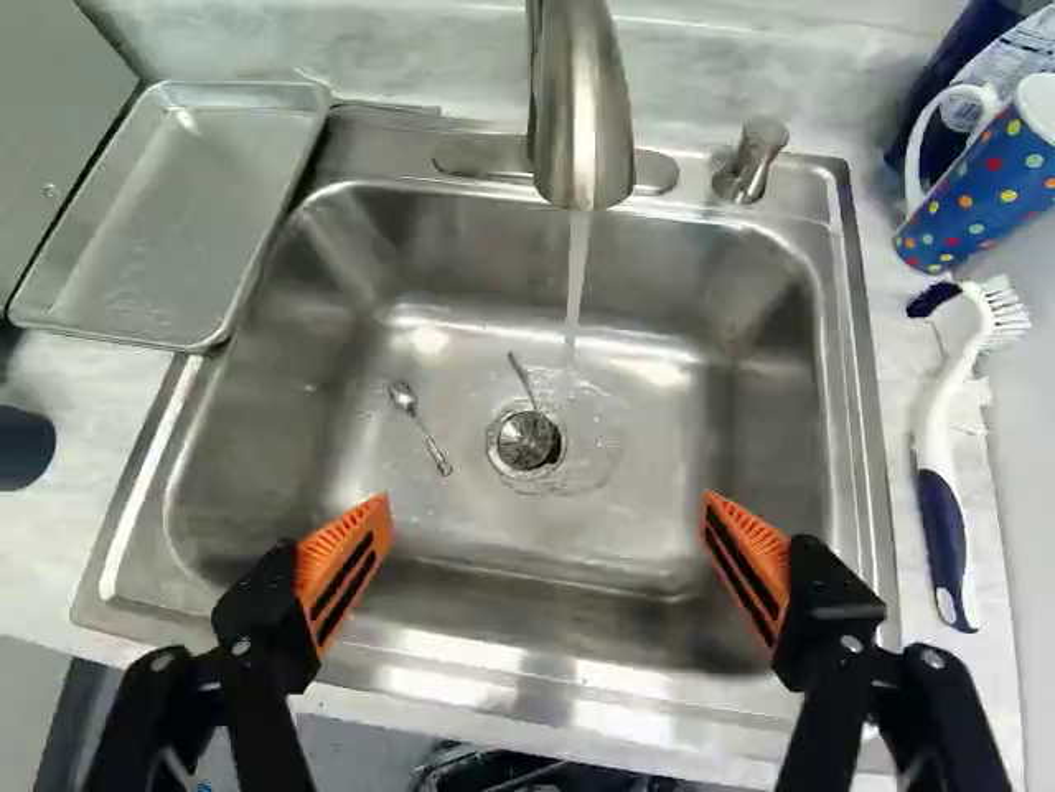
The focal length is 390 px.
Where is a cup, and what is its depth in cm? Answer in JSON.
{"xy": [935, 231], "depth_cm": 34.1}
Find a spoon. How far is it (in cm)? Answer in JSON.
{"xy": [404, 400], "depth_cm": 55.9}
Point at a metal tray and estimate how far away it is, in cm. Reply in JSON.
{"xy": [149, 263], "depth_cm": 38.6}
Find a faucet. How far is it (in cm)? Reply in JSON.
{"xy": [581, 127], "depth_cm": 17.8}
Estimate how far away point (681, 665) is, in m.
0.299
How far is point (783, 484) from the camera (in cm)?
37.6
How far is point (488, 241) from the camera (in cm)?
46.6
